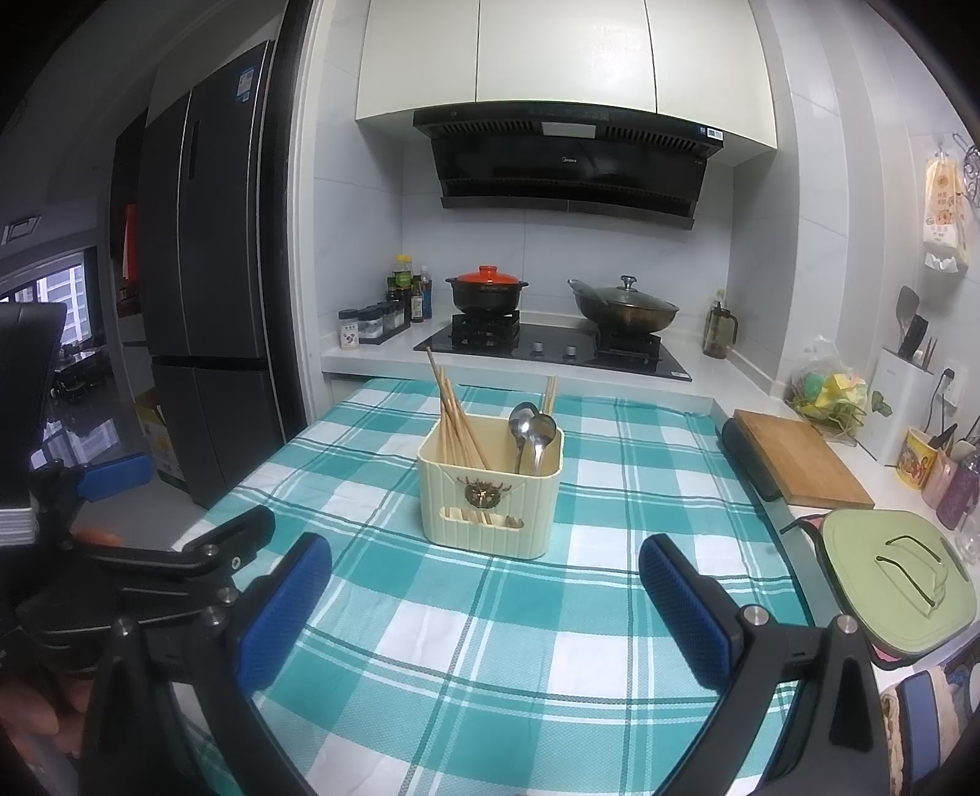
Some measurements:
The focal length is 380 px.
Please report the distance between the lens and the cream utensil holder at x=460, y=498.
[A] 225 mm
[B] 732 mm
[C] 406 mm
C
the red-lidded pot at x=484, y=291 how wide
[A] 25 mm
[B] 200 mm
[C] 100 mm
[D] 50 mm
B
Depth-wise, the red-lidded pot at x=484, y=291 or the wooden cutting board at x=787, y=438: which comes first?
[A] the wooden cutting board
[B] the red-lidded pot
A
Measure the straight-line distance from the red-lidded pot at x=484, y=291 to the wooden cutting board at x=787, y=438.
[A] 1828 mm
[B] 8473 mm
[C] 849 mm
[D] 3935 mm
C
